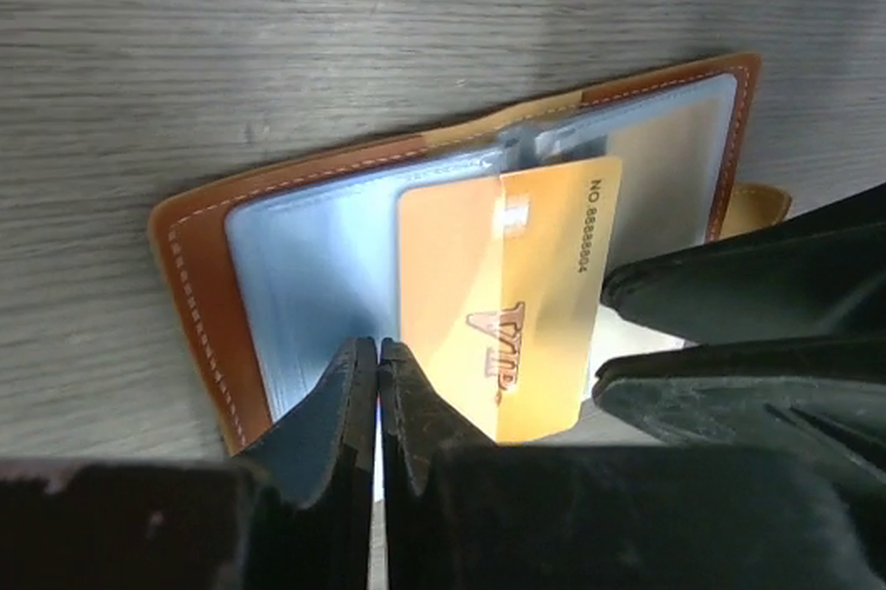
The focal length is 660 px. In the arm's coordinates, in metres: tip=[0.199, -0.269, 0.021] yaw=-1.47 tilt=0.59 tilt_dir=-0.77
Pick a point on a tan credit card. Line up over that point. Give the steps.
Tan credit card: pixel (500, 251)
Going straight down, the gripper lands at: (354, 327)
Gap right in the image ≈ 0.031 m
Gap up in the image ≈ 0.019 m
Image right, in the arm's axes = (cos(yaw), sin(yaw)) = (cos(-1.47), sin(-1.47)) = (0.101, -0.995)
Image up, in the arm's axes = (-sin(yaw), cos(yaw)) = (0.995, 0.101)
Move = gap right * image right + gap up * image up = 0.031 * (0.101, -0.995) + 0.019 * (0.995, 0.101) = (0.022, -0.029) m
Goal = tip + move = (0.199, -0.269) + (0.022, -0.029) = (0.221, -0.298) m
Distance to move = sqrt(0.022^2 + (-0.029)^2) = 0.036 m
Lined up before moving (within 0.02 m)? 0.036 >= 0.02, so no
